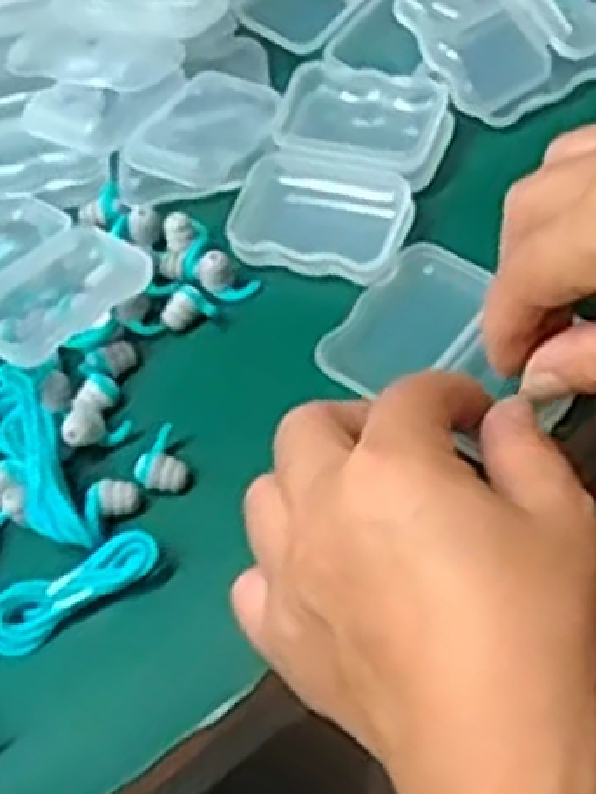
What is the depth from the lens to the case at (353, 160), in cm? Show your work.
Opposite edges: (386, 74), (297, 274)
Actual size across the view ≈ 7.4 cm
Size in pixels = √((386 − 297)² + (274 − 74)²) = 219 px
Focal length ≈ 1290 px
Distance from the camera = focal length × actual size / size in pixels = 1290 × 7.4 / 219 = 43.6 cm
